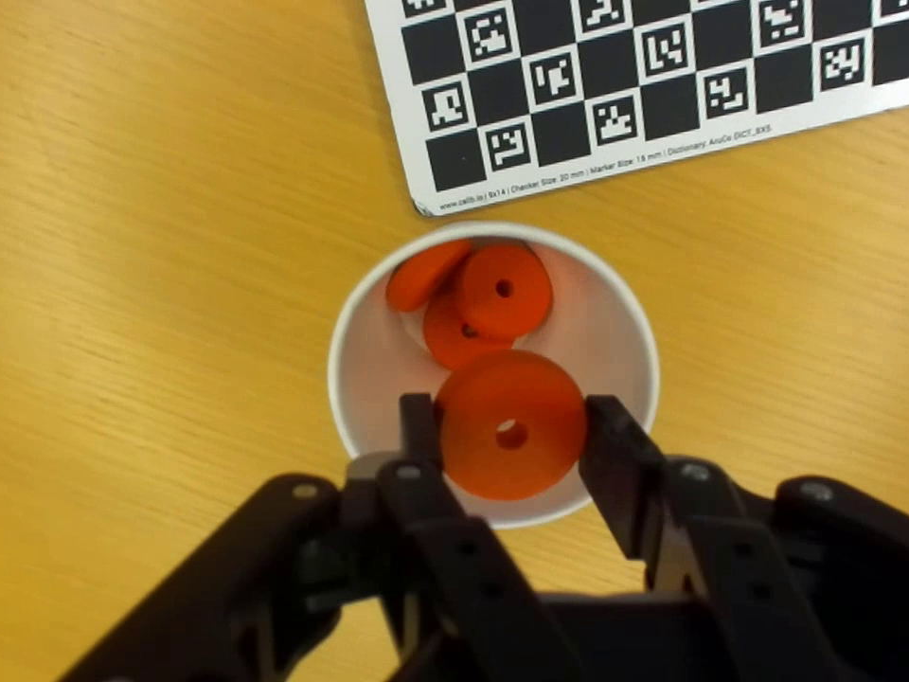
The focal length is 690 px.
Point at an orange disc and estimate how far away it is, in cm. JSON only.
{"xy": [482, 465], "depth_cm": 16.1}
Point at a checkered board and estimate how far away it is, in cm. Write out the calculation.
Location: (667, 104)
Edge pixels: (391, 107), (892, 107)
Span in the image = 892 - 391 = 501 px
Actual span: about 18.3 cm
Depth = focal length * actual span / span in the image = 690 * 18.3 / 501 = 25.2 cm
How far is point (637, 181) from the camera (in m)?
0.274
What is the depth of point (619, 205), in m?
0.277
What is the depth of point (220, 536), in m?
0.106
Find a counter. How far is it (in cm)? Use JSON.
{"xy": [62, 284], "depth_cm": 30.3}
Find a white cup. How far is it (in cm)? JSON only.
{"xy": [372, 388], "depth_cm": 23.0}
